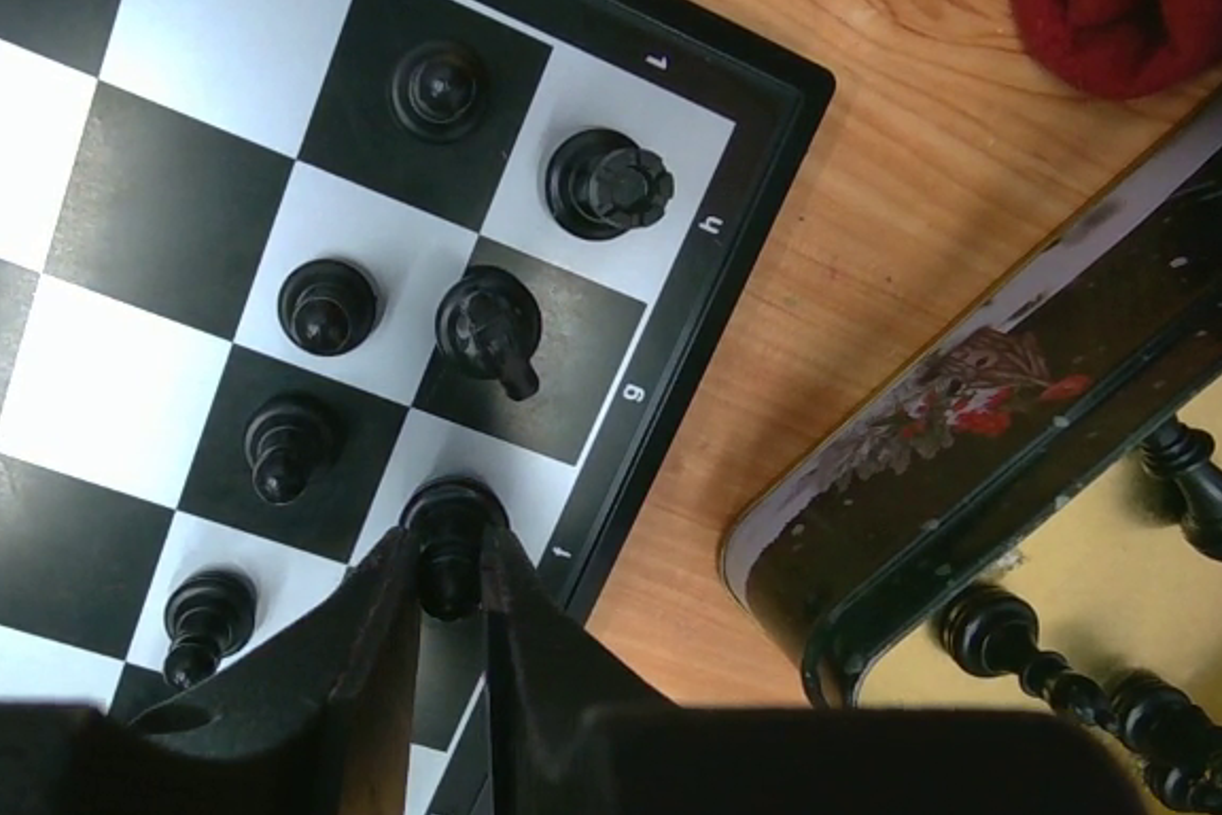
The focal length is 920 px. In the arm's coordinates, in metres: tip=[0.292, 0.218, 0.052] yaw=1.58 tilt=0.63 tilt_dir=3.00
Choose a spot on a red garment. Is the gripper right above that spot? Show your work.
Red garment: at (1136, 1)
Going straight down, the gripper lands at: (447, 529)
Offset right in the image ≈ 0.114 m
Offset up in the image ≈ 0.088 m
Image right, in the arm's axes = (cos(yaw), sin(yaw)) = (cos(1.58), sin(1.58)) = (-0.009, 1.000)
Image up, in the arm's axes = (-sin(yaw), cos(yaw)) = (-1.000, -0.009)
Move = offset right × image right + offset up × image up = 0.114 × (-0.009, 1.000) + 0.088 × (-1.000, -0.009) = (-0.089, 0.113) m
Goal = tip + move = (0.292, 0.218) + (-0.089, 0.113) = (0.203, 0.331) m
Length of the move = √((-0.089)² + 0.113²) = 0.144 m
Lined up (within 0.02 m)? 0.144 ≥ 0.02, so no
